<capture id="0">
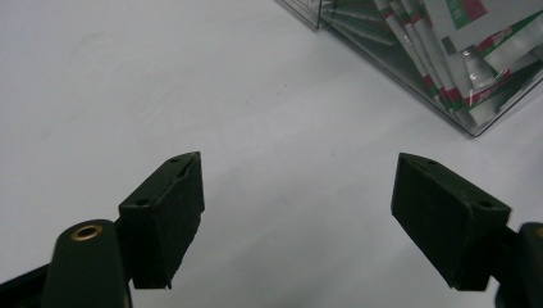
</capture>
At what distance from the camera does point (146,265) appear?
It's roughly 72 mm from the lens.
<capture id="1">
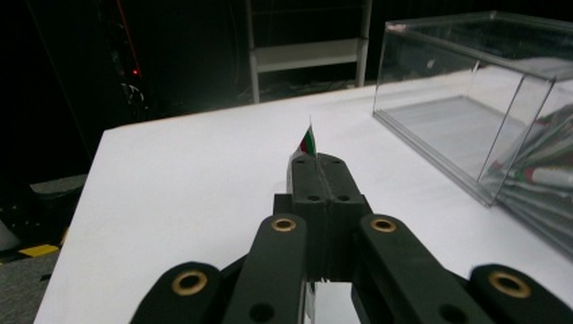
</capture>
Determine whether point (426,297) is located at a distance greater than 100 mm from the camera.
No.
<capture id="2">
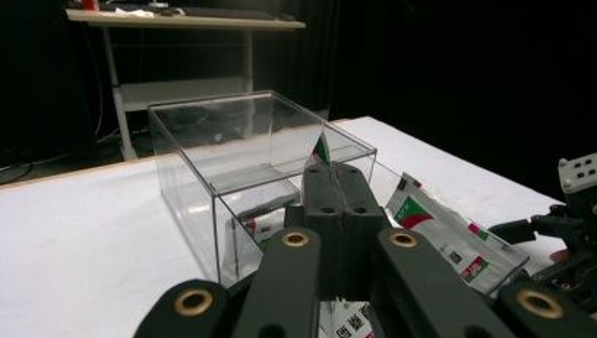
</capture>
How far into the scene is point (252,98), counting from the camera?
Point (252,98) sits about 490 mm away.
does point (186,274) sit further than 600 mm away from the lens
No.
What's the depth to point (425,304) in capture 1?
Roughly 49 mm from the viewpoint.
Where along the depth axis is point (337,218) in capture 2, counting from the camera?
Close to 81 mm.
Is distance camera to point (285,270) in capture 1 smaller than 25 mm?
No.
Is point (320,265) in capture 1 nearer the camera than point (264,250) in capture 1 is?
No.
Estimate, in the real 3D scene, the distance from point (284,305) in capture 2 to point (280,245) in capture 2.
About 18 mm, straight-line.
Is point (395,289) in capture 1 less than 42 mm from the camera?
No.
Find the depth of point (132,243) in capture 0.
Roughly 70 mm from the viewpoint.
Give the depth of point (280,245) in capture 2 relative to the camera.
It's roughly 70 mm from the lens.
